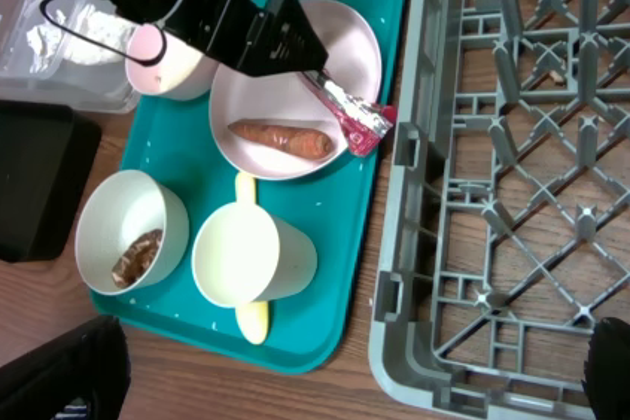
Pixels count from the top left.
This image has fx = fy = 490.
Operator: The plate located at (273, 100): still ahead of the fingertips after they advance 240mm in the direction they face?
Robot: yes
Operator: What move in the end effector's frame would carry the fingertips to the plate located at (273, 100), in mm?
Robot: Move 85mm to the left, 71mm down and 394mm forward.
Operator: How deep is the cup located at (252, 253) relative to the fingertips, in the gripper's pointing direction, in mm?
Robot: 229mm in the pointing direction.
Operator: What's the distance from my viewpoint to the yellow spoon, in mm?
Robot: That's 419mm.
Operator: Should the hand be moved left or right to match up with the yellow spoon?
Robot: Left, judging by the image.
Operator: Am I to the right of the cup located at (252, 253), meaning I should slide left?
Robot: yes
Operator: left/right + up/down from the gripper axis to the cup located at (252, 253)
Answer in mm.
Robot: In the tool frame, pointing the fingers straight at the cup located at (252, 253) calls for a shift of 79mm to the left and 140mm down.
